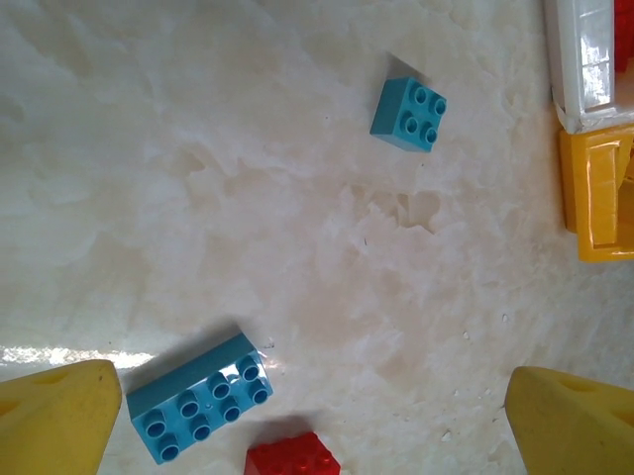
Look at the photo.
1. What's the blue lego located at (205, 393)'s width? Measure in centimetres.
3.6 centimetres
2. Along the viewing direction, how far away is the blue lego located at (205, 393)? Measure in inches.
7.3 inches
